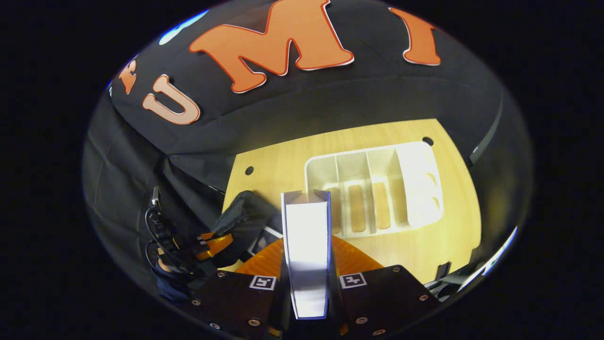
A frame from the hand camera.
What is the true 3D distance from pixel (x=247, y=206) to pixel (x=298, y=136) in centimetres? Answer in a sentence.
distance from pixel (x=247, y=206) to pixel (x=298, y=136) is roughly 41.7cm
does pixel (x=247, y=206) sit further than 80cm away from the lens
no
Which one is more distant from the lens: pixel (x=419, y=168) or pixel (x=298, y=136)? Answer in a sentence.
Looking at pixel (x=419, y=168) and pixel (x=298, y=136), the one further back is pixel (x=298, y=136).
What's the 3D distance pixel (x=297, y=166) to pixel (x=196, y=154) in centimetres? Answer in a sentence.
The actual distance between pixel (x=297, y=166) and pixel (x=196, y=154) is close to 65.8cm.
From where this photo was taken, how far away is pixel (x=288, y=216) in centimetres? Answer in a sentence.
Along the camera's viewing axis, pixel (x=288, y=216) is 9.6cm out.
Is it the case that pixel (x=196, y=154) lies farther from the camera than pixel (x=323, y=116)?
yes
